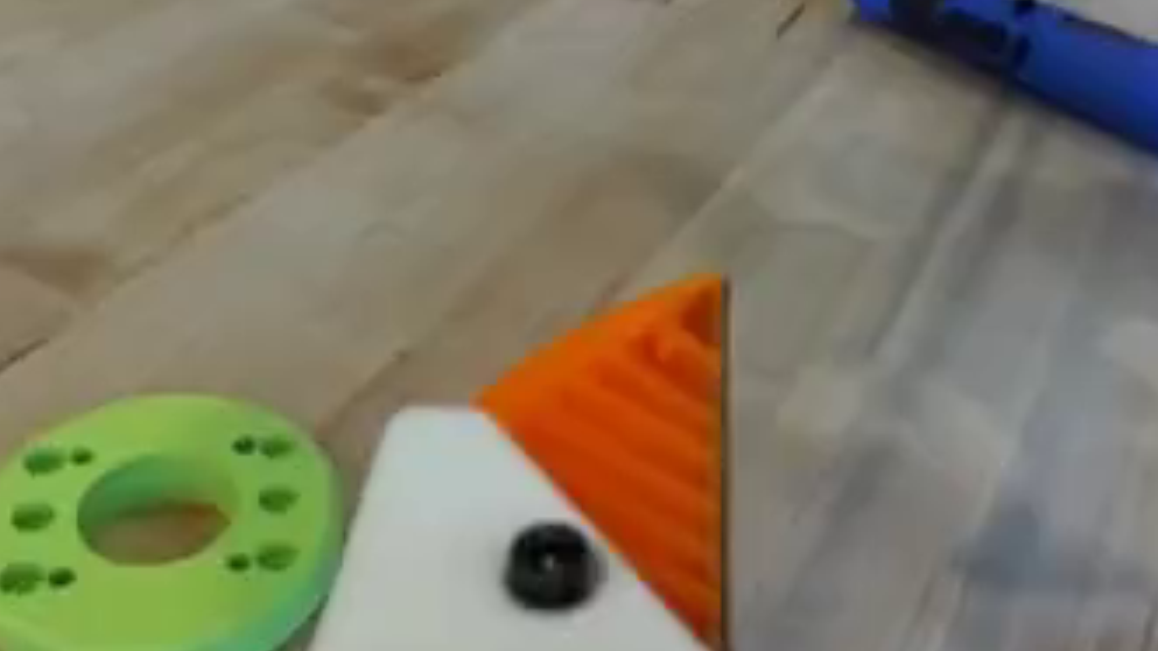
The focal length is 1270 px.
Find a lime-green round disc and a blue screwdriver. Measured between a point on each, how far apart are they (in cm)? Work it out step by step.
Lime-green round disc: at (117, 628), depth: about 28.9 cm
Blue screwdriver: at (1145, 89), depth: about 57.3 cm
Offset in the image plane: about 36.8 cm
Depth offset = 57.3 - 28.9 = 28.4 cm
Distance = sqrt(offset in the image plane^2 + depth offset^2) = sqrt(36.8^2 + 28.4^2) = 46.5 cm
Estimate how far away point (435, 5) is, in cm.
59.9
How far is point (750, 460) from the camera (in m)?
0.392
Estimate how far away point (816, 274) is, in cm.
47.6
